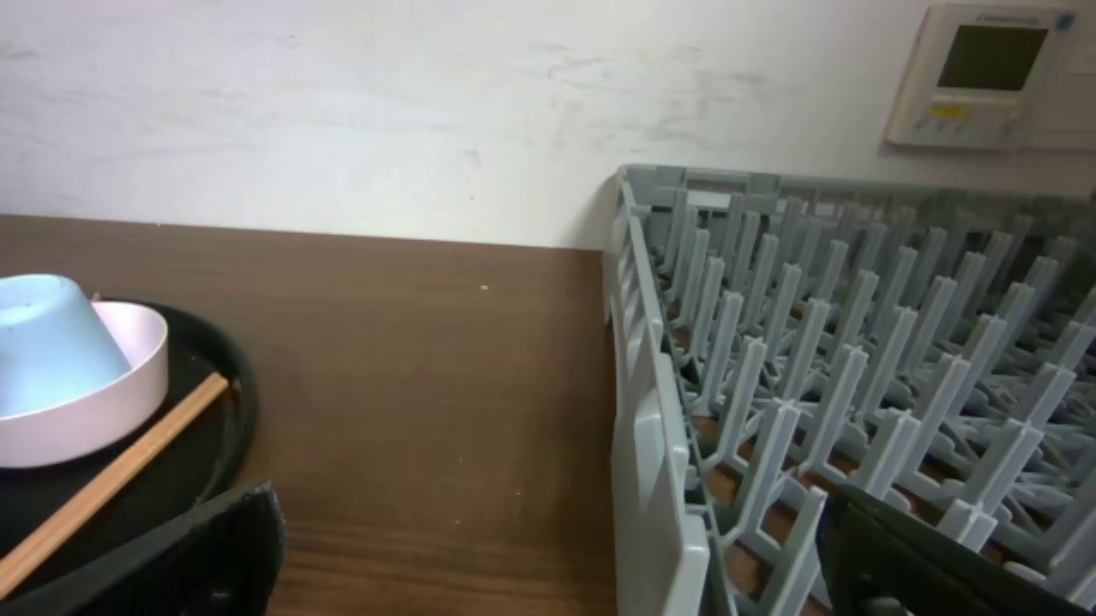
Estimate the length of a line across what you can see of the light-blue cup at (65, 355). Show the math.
True size ≈ 6.8 cm
Edge pixels: (65, 279), (65, 401)
Size in the image = 401 − 279 = 122 px
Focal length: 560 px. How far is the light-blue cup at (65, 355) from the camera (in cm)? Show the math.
Distance = focal length × true size ÷ size in the image = 560 × 6.8 ÷ 122 = 31.2 cm
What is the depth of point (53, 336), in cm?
29.8
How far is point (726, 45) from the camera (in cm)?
52.5
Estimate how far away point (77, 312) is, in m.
0.311
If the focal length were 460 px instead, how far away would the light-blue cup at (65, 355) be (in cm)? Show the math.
Distance = focal length × true size ÷ size in the image = 460 × 6.8 ÷ 122 = 25.6 cm
